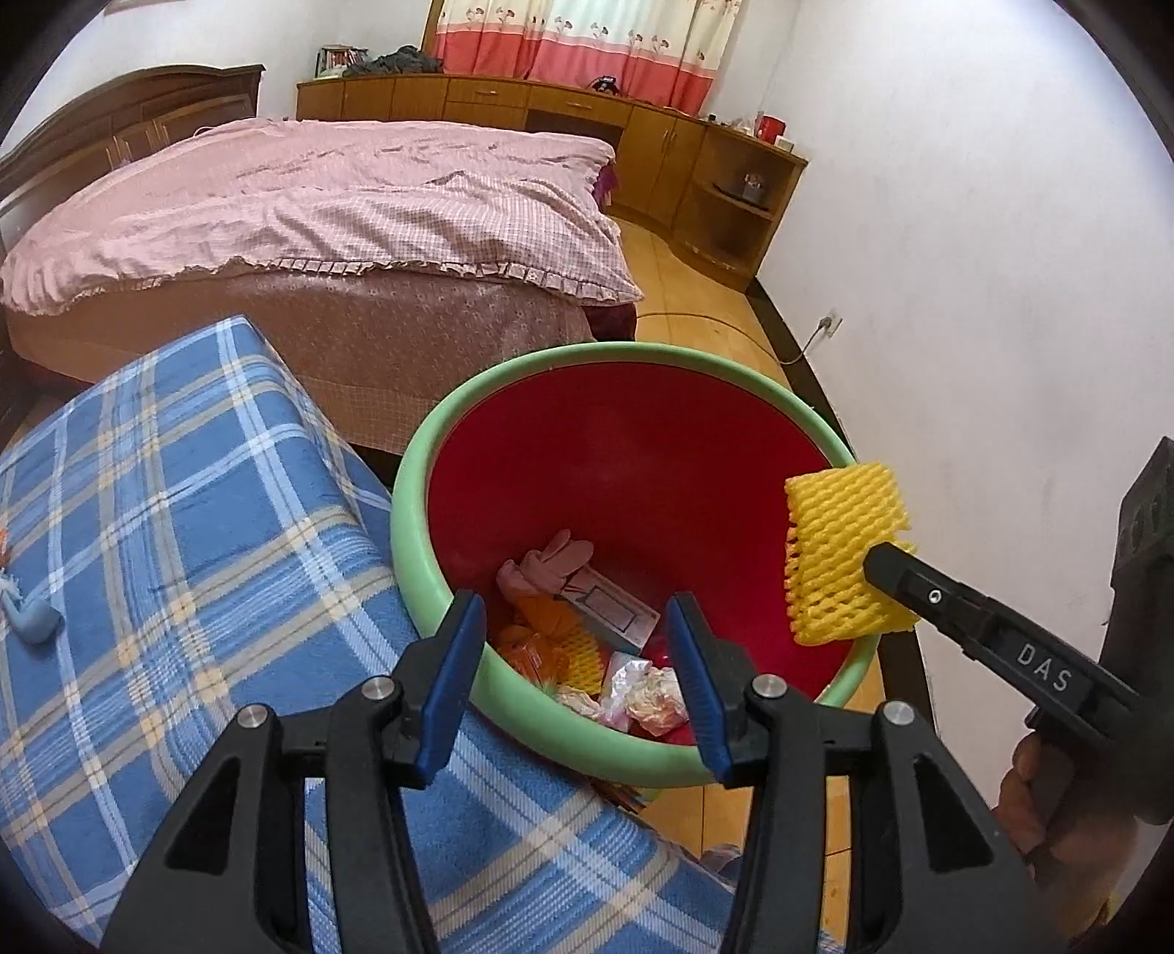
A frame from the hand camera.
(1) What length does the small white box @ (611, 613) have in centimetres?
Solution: 8.9 cm
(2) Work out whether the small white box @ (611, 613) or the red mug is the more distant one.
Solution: The red mug
